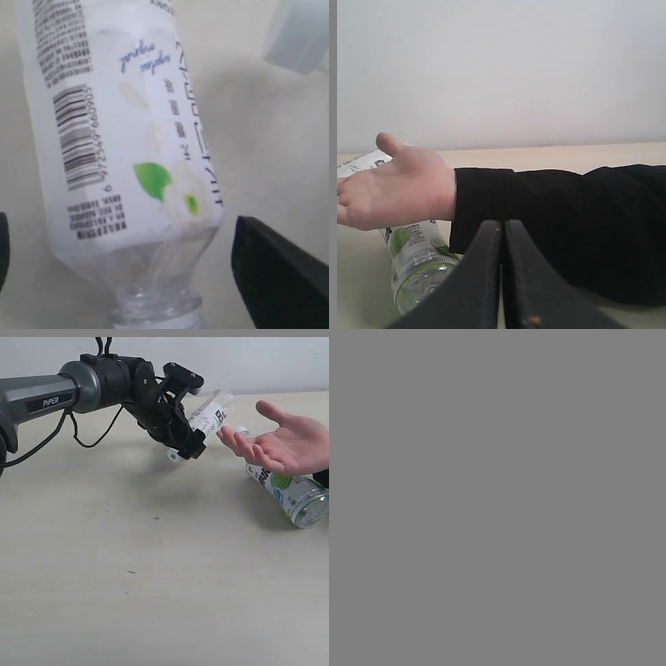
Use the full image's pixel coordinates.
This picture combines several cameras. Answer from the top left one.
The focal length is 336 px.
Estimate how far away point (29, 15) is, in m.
0.121
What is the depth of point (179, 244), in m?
0.102
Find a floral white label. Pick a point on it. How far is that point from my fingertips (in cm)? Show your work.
Where the fingertips would meet: pixel (126, 239), depth ≈ 12.0 cm
Floral white label: pixel (122, 137), depth ≈ 10.2 cm
Forward = object depth - fingertip depth = 10.2 - 12.0 = -1.8 cm
Right of the fingertips ≈ -0.1 cm
Down from the fingertips ≈ -3.5 cm
Total distance = √(forward² + right² + down²) = √((-1.8)² + (-0.1)² + (-3.5)²) = 3.9 cm
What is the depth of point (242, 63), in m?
0.176
